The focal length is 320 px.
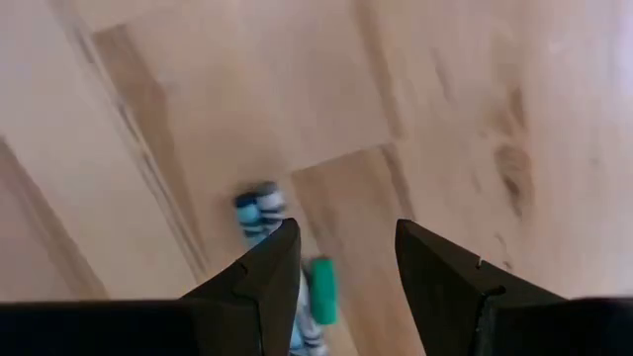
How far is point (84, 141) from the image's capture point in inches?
4.24

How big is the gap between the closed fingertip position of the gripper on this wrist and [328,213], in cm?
1.5

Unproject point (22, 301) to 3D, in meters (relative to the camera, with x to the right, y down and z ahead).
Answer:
(-0.120, 0.049, 0.126)

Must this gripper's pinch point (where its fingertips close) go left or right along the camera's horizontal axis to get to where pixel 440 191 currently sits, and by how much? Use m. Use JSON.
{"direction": "right", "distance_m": 0.033}

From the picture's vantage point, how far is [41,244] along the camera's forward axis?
11.9 centimetres

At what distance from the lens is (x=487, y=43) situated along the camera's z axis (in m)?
0.104

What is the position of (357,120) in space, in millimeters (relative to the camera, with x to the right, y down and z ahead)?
(12, -20, 109)

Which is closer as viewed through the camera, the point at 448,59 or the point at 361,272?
the point at 448,59

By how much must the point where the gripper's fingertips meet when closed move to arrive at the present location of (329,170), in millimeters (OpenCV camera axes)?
(-8, -21, 6)

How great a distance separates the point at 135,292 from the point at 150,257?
0.061 ft

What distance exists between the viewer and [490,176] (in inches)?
4.68

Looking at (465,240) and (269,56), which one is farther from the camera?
(465,240)

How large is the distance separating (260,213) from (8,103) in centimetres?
8.8

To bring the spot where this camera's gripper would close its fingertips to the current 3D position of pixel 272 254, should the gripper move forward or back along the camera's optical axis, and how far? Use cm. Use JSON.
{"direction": "back", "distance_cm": 3.3}

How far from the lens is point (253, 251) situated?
78mm

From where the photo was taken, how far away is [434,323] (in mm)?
78

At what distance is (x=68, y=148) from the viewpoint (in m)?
0.108

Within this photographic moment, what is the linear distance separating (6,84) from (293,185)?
9.6 centimetres

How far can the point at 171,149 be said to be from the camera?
0.110 metres

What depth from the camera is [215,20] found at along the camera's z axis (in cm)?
9.7

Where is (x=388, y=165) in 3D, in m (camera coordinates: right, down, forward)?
(0.024, -0.004, 0.115)

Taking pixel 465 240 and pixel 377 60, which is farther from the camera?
pixel 465 240

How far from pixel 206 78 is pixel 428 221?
0.310ft

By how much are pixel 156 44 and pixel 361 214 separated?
8.9 centimetres

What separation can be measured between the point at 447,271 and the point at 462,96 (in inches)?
2.54
